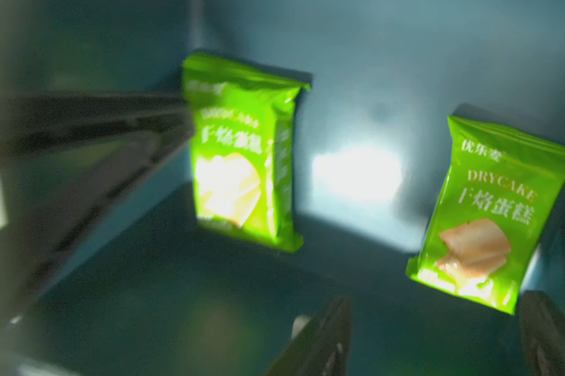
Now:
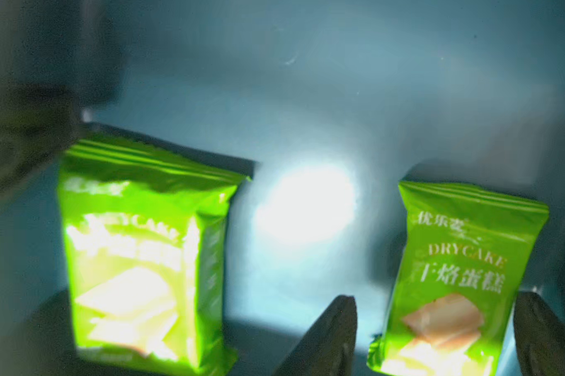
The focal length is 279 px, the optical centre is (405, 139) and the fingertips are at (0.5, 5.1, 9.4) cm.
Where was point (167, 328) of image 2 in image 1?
[254, 204]
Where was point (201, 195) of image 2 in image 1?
[274, 92]
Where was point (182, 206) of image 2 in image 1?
[261, 101]
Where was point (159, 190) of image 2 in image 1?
[246, 88]
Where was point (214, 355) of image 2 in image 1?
[287, 233]
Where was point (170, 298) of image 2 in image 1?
[255, 178]
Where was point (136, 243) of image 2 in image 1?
[232, 133]
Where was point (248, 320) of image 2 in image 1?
[310, 214]
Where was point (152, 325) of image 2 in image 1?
[244, 201]
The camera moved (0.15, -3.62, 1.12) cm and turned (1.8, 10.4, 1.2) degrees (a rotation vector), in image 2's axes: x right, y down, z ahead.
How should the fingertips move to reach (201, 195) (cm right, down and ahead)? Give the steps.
In image 1: (274, 92)
Lens distortion: small
With the camera's turn undone = (274, 92) rotated by (-1.8, -10.4, -1.2) degrees = (205, 100)
Parallax in y = 100 - 195 = -95 px
Pixels from centre = 100 - 139 = -39 px
Depth = (focal length × move down - pixels from centre × move ahead) / parallax = (279 × (-3.62) - (-39) × 1.12) / (-95) = (-1009.98 - (-43.68)) / (-95) = -966.3 / (-95) = 10.2 cm
Right of the camera ≈ -7.5 cm
Down from the camera ≈ 1.9 cm
Offset = (right, down, depth) - fingertips = (-7.5, 1.9, 10.2) - (0.5, 5.1, 9.4) = (-8.0, -3.2, 0.8) cm
Is that point where the fingertips would close? no
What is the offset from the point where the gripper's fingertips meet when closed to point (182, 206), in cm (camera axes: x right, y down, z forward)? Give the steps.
In image 1: (261, 101)
Lens distortion: small
With the camera's turn undone = (261, 101) rotated by (-1.8, -10.4, -1.2) degrees = (189, 110)
Parallax in y = 110 - 206 = -96 px
Pixels from centre = 110 - 139 = -29 px
Depth = (focal length × move down - pixels from centre × move ahead) / parallax = (279 × (-3.62) - (-29) × 1.12) / (-96) = (-1009.98 - (-32.48)) / (-96) = -977.5 / (-96) = 10.2 cm
Right of the camera ≈ -8.2 cm
Down from the camera ≈ 2.3 cm
Offset = (right, down, depth) - fingertips = (-8.2, 2.3, 10.2) - (0.5, 5.1, 9.4) = (-8.7, -2.8, 0.8) cm
Is that point where the fingertips would close? no
